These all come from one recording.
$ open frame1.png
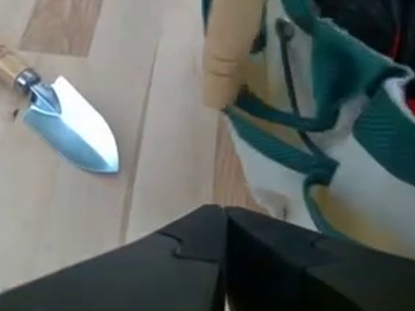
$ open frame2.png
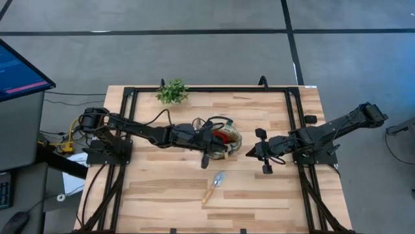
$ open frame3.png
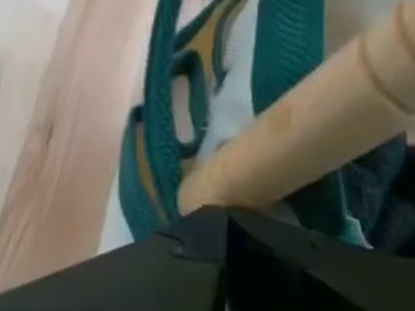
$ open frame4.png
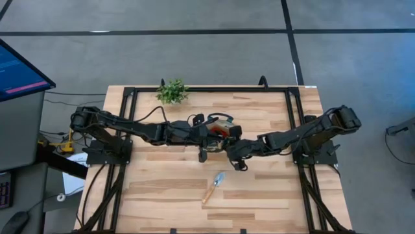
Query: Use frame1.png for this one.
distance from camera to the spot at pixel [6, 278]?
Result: ~237 mm
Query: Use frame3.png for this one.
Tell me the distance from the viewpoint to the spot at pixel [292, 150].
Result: ~88 mm
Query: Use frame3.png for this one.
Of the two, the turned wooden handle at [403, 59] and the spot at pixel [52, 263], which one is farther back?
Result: the spot at pixel [52, 263]
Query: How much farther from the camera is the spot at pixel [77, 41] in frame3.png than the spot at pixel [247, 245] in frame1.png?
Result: 160 mm
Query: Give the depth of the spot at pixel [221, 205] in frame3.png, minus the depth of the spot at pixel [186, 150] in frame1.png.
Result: -184 mm
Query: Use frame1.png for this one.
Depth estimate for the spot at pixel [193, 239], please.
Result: ~73 mm
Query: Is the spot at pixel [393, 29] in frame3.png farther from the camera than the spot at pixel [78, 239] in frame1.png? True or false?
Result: false
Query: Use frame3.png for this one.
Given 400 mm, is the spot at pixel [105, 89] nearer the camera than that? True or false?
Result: true
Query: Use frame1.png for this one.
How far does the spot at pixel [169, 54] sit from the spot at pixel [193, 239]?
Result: ~262 mm
